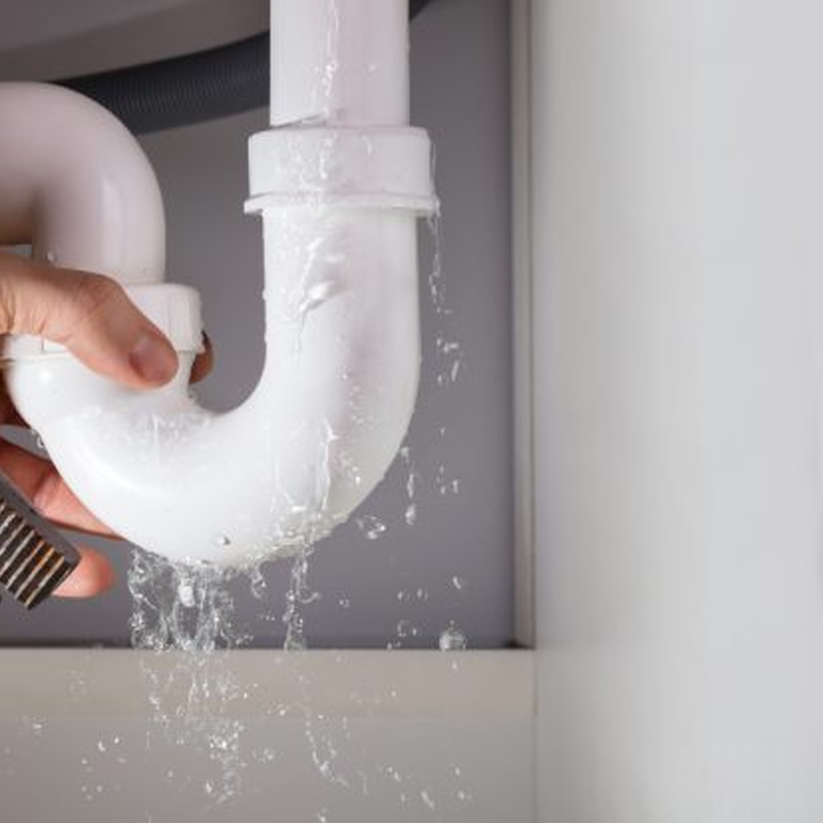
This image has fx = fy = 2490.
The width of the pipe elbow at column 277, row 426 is 10.7cm.
